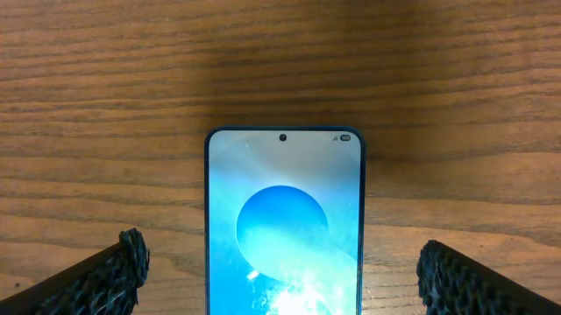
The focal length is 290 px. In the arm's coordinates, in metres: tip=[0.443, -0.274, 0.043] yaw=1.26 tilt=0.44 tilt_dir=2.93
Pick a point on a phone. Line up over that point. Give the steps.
Phone: at (285, 171)
Where the gripper would land: (283, 229)
Offset right in the picture ≈ 0.001 m
Offset up in the picture ≈ 0.027 m
Picture right, in the arm's axes = (cos(yaw), sin(yaw)) = (cos(1.26), sin(1.26)) = (0.306, 0.952)
Picture up, in the arm's axes = (-sin(yaw), cos(yaw)) = (-0.952, 0.306)
Move = offset right × picture right + offset up × picture up = 0.001 × (0.306, 0.952) + 0.027 × (-0.952, 0.306) = (-0.025, 0.009) m
Goal = tip + move = (0.443, -0.274) + (-0.025, 0.009) = (0.418, -0.265) m
Distance to move = √((-0.025)² + 0.009²) = 0.027 m
Lined up already (within 0.02 m)? 0.027 ≥ 0.02, so no
